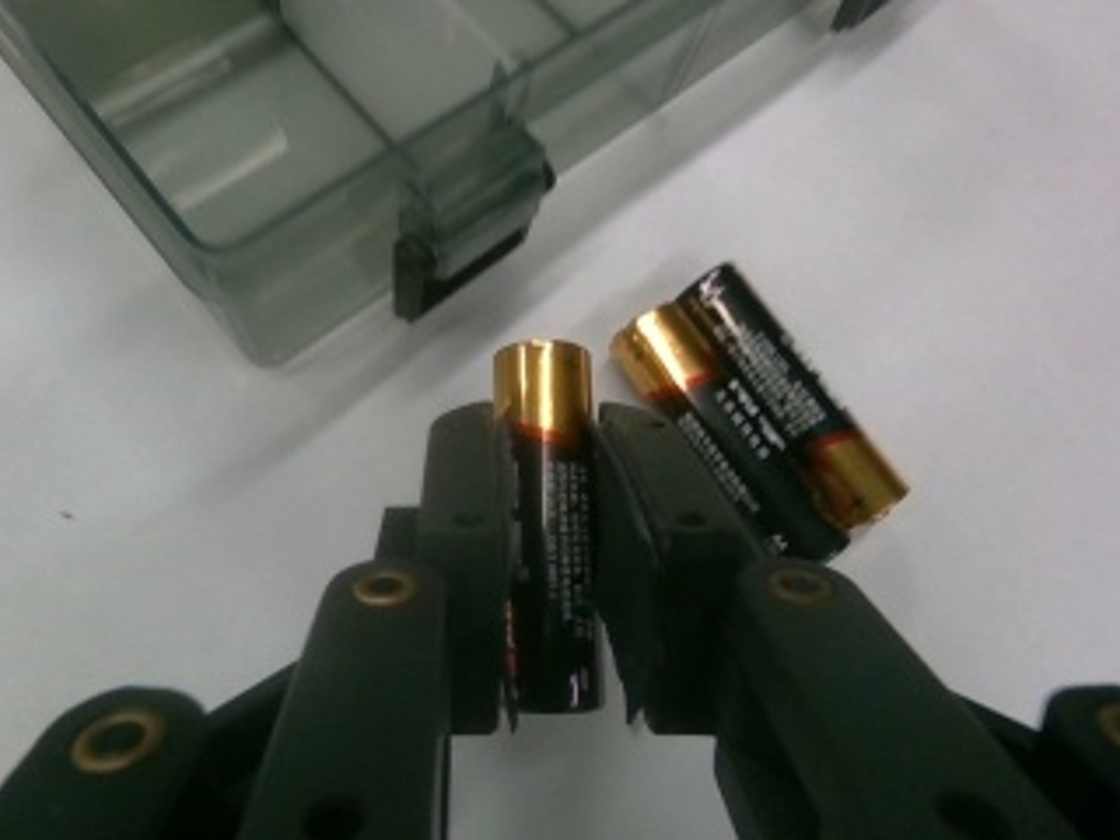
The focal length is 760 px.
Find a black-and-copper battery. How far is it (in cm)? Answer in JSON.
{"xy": [540, 369], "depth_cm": 10.2}
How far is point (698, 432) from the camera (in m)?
0.123
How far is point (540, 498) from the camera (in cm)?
9.8
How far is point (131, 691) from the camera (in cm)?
6.1
